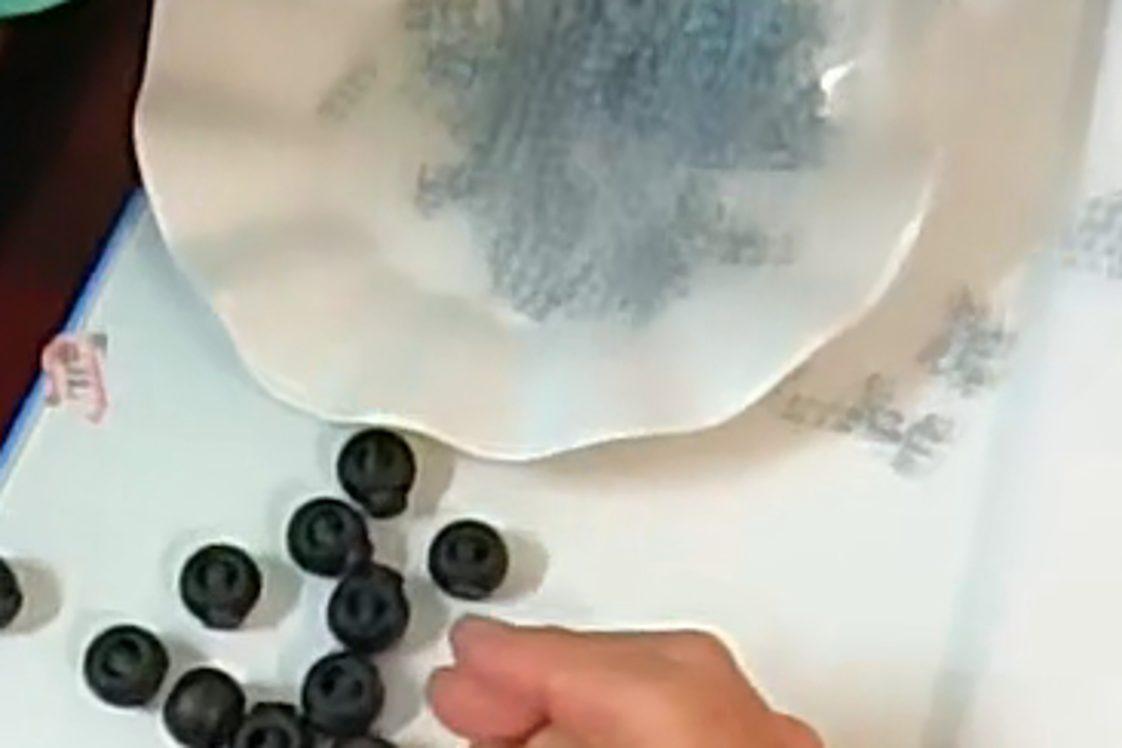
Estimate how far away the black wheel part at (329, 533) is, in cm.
43.2
